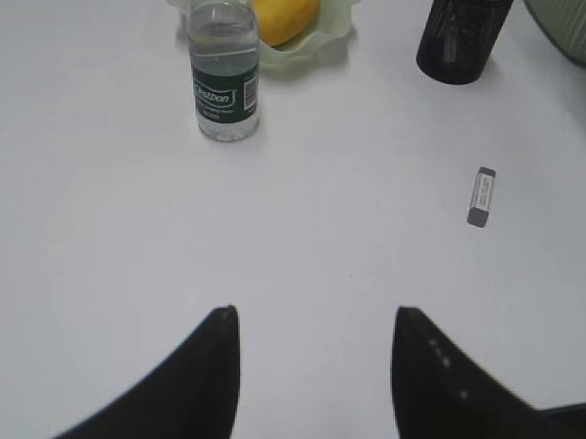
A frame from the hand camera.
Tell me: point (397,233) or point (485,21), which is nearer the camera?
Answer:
point (397,233)
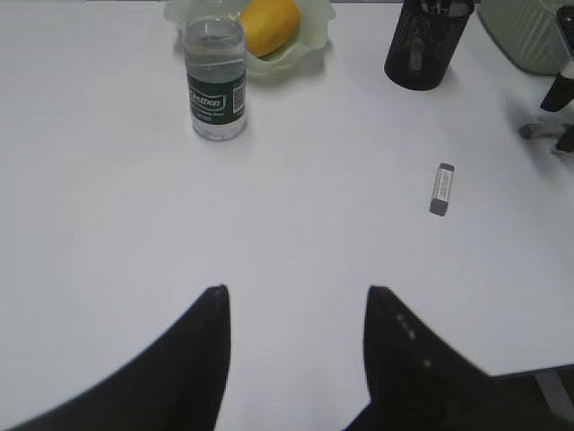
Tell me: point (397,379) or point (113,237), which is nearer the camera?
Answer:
point (397,379)
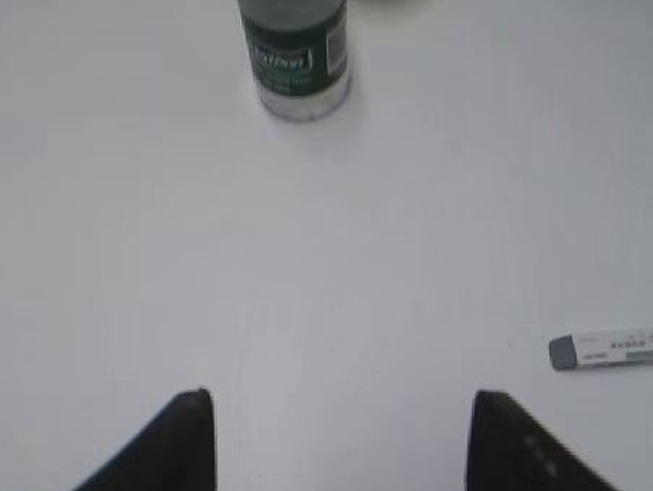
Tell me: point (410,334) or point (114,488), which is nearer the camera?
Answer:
point (114,488)
